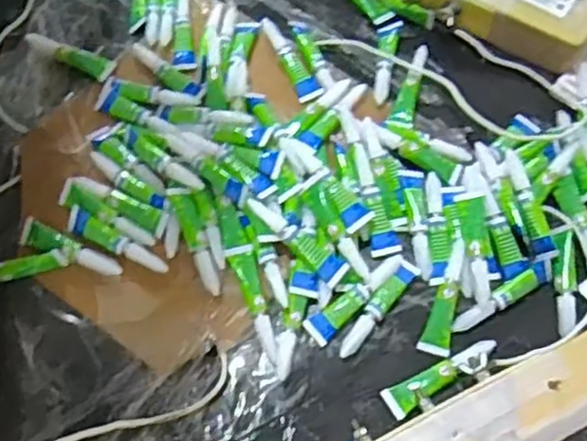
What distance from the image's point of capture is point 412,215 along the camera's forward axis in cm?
50.3

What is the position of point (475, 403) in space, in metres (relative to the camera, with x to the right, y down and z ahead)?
(0.108, 0.109, 0.418)

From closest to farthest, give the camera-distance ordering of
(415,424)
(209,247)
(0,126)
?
1. (415,424)
2. (209,247)
3. (0,126)

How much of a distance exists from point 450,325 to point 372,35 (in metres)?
0.259

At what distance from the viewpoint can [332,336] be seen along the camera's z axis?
469 mm

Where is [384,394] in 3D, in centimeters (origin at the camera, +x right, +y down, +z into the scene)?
(5.9, 11.3, 45.3)

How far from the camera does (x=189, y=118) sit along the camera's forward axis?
1.729ft

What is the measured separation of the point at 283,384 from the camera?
0.458 m

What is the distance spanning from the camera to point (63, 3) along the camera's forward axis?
599 mm

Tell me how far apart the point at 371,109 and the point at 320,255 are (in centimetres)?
14.3

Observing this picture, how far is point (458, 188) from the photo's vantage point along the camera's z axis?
513mm

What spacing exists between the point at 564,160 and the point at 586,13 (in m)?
0.129

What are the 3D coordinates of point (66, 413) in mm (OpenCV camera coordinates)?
(-148, 127, 443)

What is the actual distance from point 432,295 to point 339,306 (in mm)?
67

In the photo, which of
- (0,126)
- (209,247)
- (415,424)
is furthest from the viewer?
(0,126)

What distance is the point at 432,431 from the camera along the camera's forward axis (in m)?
0.414

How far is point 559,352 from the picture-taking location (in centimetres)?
43.9

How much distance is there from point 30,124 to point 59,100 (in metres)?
0.031

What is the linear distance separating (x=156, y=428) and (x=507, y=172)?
11.92 inches

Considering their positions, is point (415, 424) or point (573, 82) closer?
point (415, 424)

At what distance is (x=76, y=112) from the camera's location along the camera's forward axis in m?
0.542

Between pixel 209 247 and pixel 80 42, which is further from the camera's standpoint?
pixel 80 42
